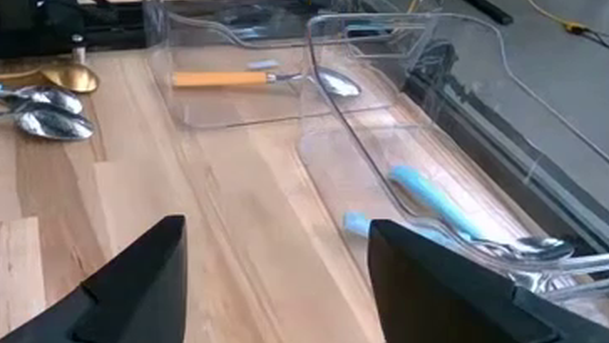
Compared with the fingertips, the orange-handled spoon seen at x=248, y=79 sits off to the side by 5 mm to the left.
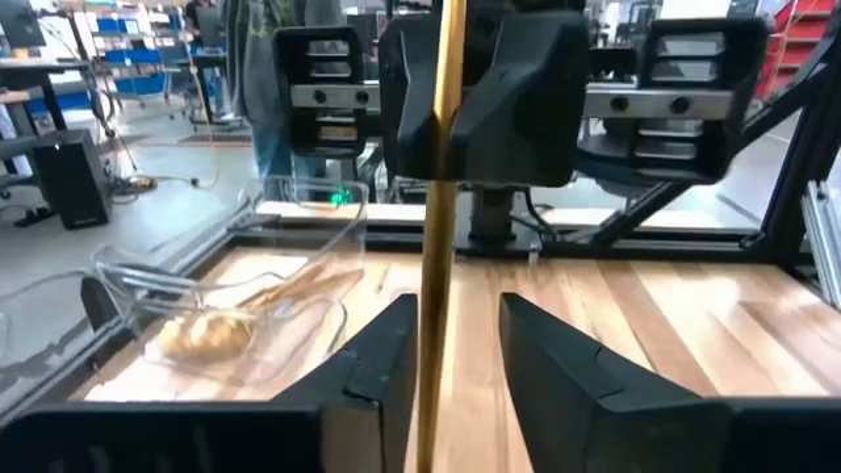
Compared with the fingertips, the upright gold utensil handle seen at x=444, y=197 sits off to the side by 5 mm to the left.
